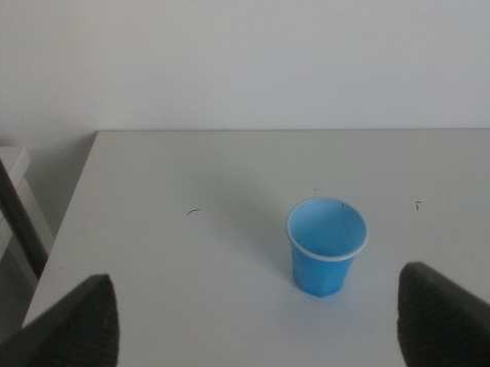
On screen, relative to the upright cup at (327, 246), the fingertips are lower.
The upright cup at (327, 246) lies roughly 0.35 m from the fingertips.
